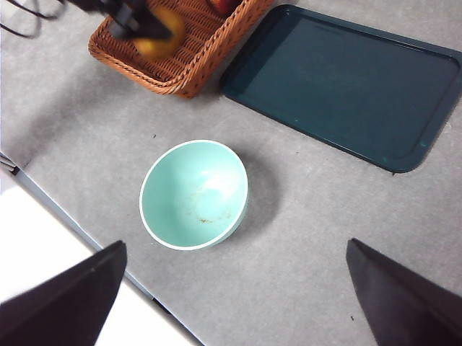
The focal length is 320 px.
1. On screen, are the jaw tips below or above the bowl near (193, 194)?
Below.
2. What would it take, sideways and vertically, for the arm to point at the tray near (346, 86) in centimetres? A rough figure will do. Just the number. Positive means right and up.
[13, 3]
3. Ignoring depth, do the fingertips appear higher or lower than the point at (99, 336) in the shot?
Higher.
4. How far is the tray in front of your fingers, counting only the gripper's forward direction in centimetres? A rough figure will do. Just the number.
30
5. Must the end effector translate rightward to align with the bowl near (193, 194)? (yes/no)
No.
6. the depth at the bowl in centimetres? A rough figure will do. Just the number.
40
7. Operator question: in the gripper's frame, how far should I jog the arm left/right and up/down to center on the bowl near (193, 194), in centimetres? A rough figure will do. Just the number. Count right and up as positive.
[-5, -10]
